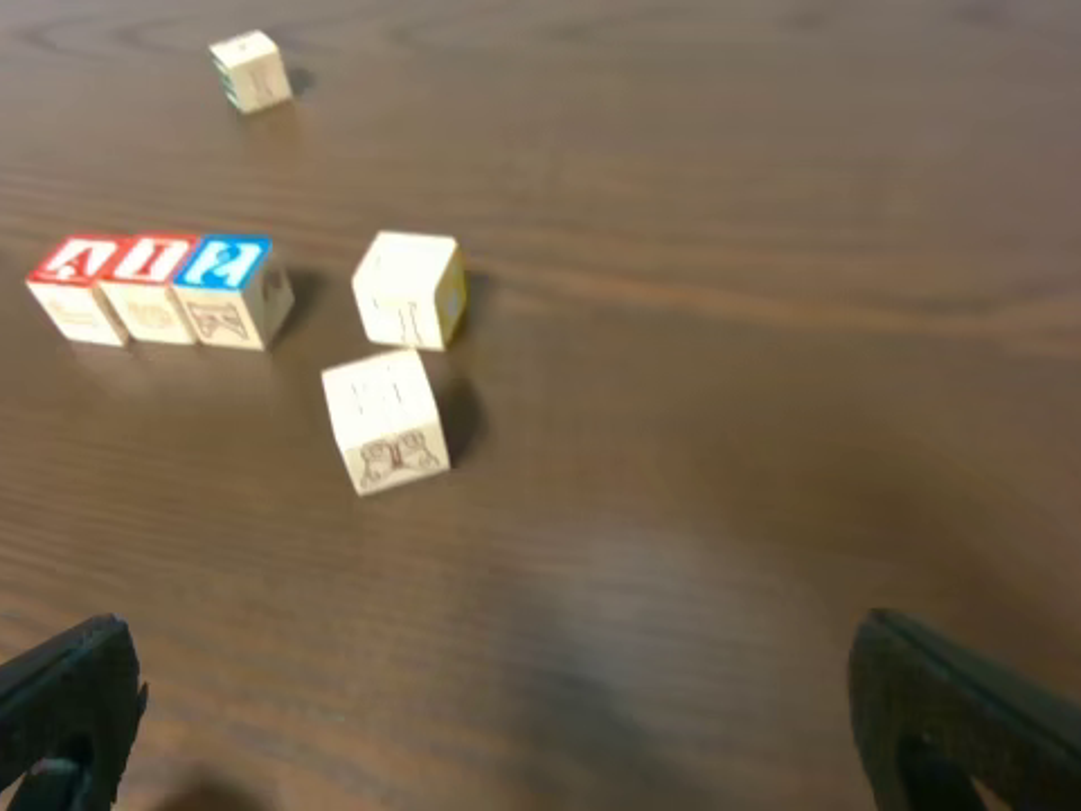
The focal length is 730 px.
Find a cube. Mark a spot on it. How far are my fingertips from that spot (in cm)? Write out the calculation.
Where the fingertips would meet: pixel (480, 670), depth: about 9.5 cm
Cube: pixel (411, 291), depth: about 24.9 cm
Ahead = object depth - fingertip depth = 24.9 - 9.5 = 15.4 cm
Right of the fingertips: about -2.4 cm
Down from the fingertips: about -7.2 cm
Distance = sqrt(ahead^2 + right^2 + down^2) = sqrt(15.4^2 + (-2.4)^2 + (-7.2)^2) = 17.2 cm
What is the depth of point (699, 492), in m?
0.22
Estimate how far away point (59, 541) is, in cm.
23.1
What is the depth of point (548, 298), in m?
0.28
